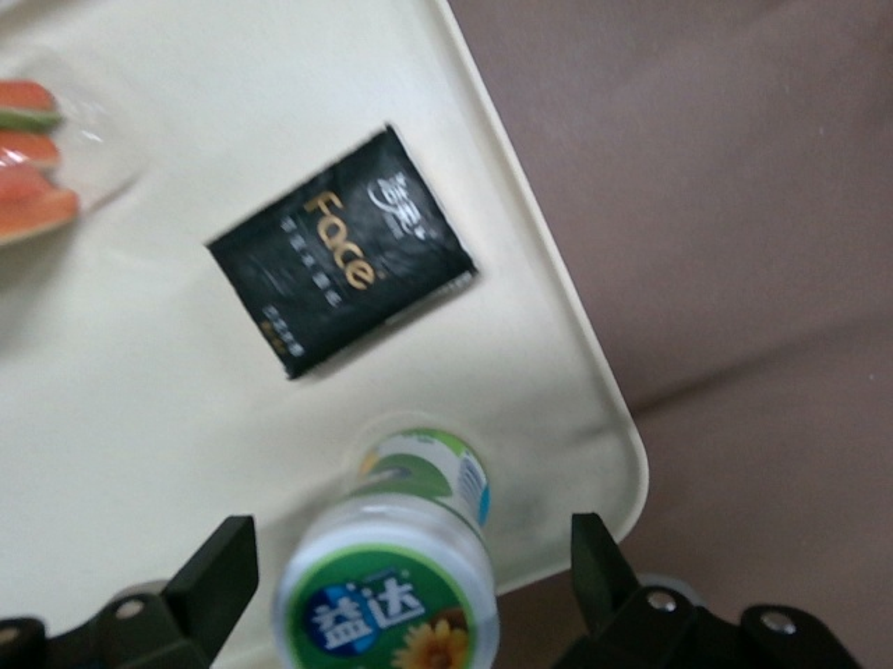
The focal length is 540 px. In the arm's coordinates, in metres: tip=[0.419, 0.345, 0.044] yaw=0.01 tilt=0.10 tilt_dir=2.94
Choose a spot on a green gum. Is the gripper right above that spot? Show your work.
Green gum: pixel (392, 593)
Spot straight below the gripper: (418, 519)
Error right in the picture ≈ -0.001 m
Error up in the picture ≈ -0.002 m
Picture right, in the arm's axes = (cos(yaw), sin(yaw)) = (cos(0.01), sin(0.01)) = (1.000, 0.010)
Picture up, in the arm's axes = (-sin(yaw), cos(yaw)) = (-0.010, 1.000)
Move = error right × picture right + error up × picture up = -0.001 × (1.000, 0.010) + (-0.002) × (-0.010, 1.000) = (-0.001, -0.002) m
Goal = tip + move = (0.419, 0.345) + (-0.001, -0.002) = (0.418, 0.343) m
Distance to move = √((-0.001)² + (-0.002)²) = 0.002 m
Lined up (within 0.02 m)? 0.002 < 0.02, so yes
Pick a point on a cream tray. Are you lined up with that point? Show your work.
Cream tray: pixel (166, 420)
Spot straight below the gripper: (418, 519)
Error right in the picture ≈ -0.109 m
Error up in the picture ≈ 0.016 m
Picture right, in the arm's axes = (cos(yaw), sin(yaw)) = (cos(0.01), sin(0.01)) = (1.000, 0.010)
Picture up, in the arm's axes = (-sin(yaw), cos(yaw)) = (-0.010, 1.000)
Move = error right × picture right + error up × picture up = -0.109 × (1.000, 0.010) + 0.016 × (-0.010, 1.000) = (-0.109, 0.015) m
Goal = tip + move = (0.419, 0.345) + (-0.109, 0.015) = (0.310, 0.360) m
Distance to move = √((-0.109)² + 0.015²) = 0.110 m
Lined up (within 0.02 m)? 0.110 ≥ 0.02, so no
